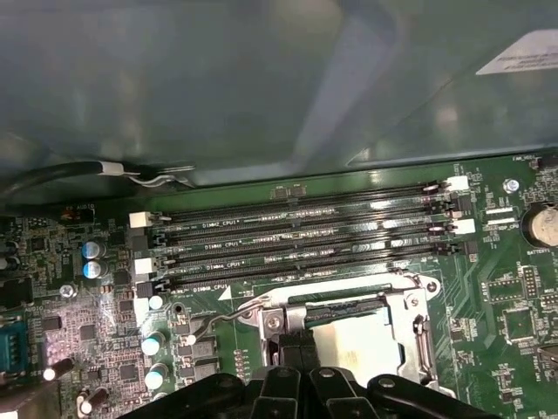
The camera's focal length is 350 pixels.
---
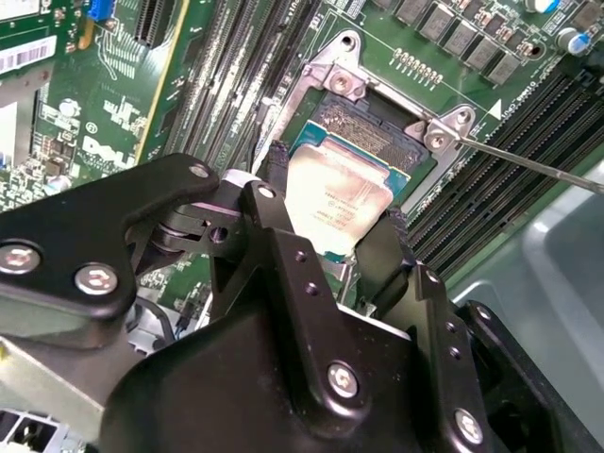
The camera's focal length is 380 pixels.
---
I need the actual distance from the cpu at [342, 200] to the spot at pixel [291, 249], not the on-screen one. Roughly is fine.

0.06 m

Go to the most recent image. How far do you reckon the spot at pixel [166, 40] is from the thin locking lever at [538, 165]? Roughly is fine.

0.14 m

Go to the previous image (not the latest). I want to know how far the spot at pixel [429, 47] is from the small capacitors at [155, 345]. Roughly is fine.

0.15 m

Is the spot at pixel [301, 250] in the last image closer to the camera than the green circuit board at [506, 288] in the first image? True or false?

true

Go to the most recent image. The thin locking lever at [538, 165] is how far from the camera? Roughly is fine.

0.11 m

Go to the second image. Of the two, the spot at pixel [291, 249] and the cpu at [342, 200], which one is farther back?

the cpu at [342, 200]

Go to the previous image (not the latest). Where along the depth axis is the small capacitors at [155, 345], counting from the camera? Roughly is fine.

0.16 m

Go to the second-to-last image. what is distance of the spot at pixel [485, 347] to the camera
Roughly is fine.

0.18 m

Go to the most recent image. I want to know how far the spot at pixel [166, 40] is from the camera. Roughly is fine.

0.15 m

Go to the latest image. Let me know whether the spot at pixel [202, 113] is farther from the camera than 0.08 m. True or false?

true

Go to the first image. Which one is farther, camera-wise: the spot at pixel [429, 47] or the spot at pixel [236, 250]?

the spot at pixel [236, 250]

